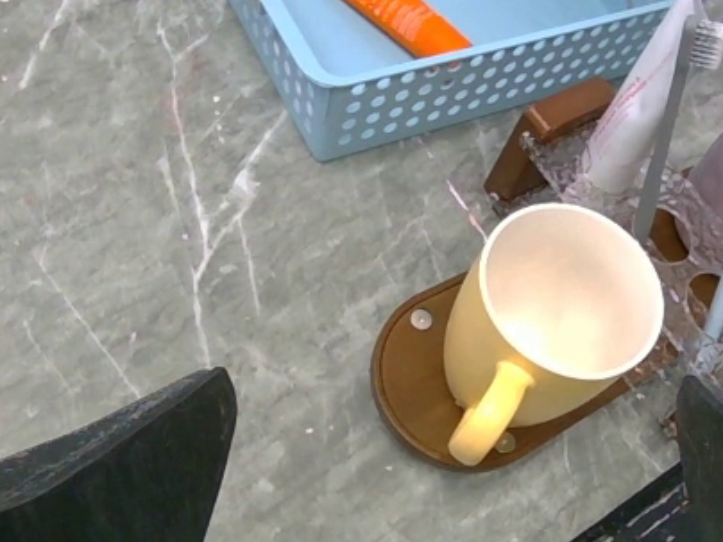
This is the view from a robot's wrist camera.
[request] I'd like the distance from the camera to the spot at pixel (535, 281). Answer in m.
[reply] It's about 0.362 m away.
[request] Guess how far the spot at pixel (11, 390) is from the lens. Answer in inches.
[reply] Approximately 15.2 in.
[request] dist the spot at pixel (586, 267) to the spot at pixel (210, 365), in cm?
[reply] Around 19.4 cm, point to point.
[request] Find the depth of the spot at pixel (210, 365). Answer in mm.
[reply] Close to 405 mm.
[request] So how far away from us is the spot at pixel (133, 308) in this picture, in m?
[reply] 0.413 m from the camera.
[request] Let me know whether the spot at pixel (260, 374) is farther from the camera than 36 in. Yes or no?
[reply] no
